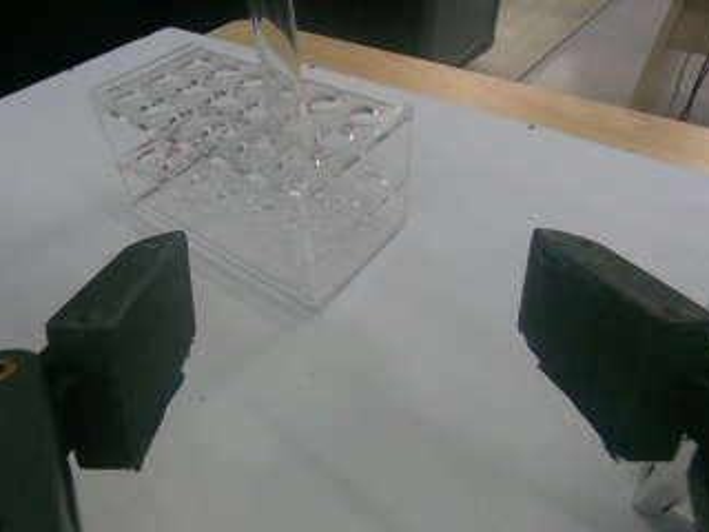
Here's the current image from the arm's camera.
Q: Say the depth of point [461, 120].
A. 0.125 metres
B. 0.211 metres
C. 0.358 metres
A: C.
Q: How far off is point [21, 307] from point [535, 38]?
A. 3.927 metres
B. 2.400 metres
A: B.
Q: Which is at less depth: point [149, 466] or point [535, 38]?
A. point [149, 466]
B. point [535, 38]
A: A.
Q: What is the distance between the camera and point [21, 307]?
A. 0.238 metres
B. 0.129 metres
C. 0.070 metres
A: A.
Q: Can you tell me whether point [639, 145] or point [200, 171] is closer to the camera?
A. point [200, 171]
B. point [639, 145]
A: A.
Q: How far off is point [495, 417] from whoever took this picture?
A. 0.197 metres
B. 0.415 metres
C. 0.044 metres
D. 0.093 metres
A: A.
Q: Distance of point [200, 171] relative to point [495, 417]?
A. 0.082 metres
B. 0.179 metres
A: B.
